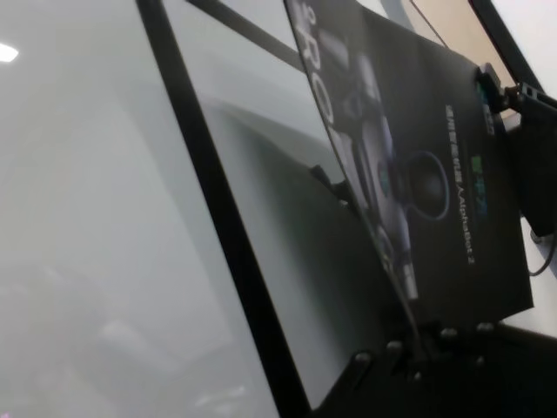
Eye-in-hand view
Query: how far away is point [284, 168] from the camera in this shot
(in meters) Format: JSON
Result: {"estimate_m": 0.216}
Query: I want to know how far point [210, 62] is from the camera. (in meters) Format: JSON
Result: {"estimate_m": 0.206}
Query: Let me know whether point [110, 15] is farther from the camera than 0.3 meters. Format: JSON
Result: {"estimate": false}
Query: How far away does point [503, 50] sit from the point where this was shot? (in meters) Format: JSON
Result: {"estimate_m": 1.449}
Query: what is distance of point [215, 184] to the camera
(in meters) Format: JSON
Result: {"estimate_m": 0.173}
Query: What depth does the camera see point [252, 131] at? (in meters) Format: JSON
Result: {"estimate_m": 0.208}
